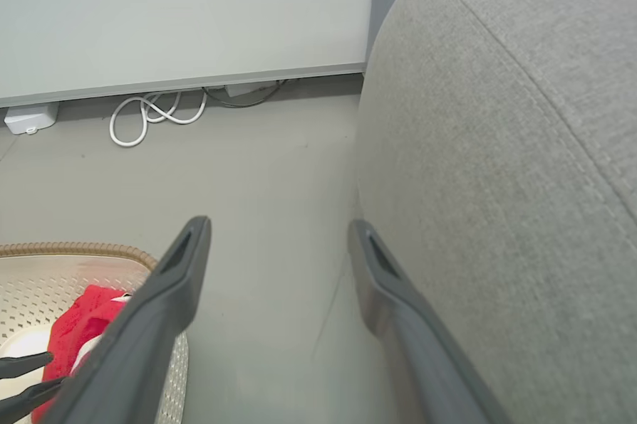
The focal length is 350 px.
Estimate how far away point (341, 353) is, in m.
0.40
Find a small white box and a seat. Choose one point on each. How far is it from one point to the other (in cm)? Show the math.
Small white box: pixel (32, 118), depth ≈ 70.2 cm
Seat: pixel (541, 171), depth ≈ 13.0 cm
Difference across the image ≈ 63.7 cm
Depth difference = 70.2 - 13.0 = 57.2 cm
Straight-line distance = √(difference across the image² + depth difference²) = √(63.7² + 57.2²) = 85.6 cm
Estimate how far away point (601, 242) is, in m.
0.11
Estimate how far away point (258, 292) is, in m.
0.46
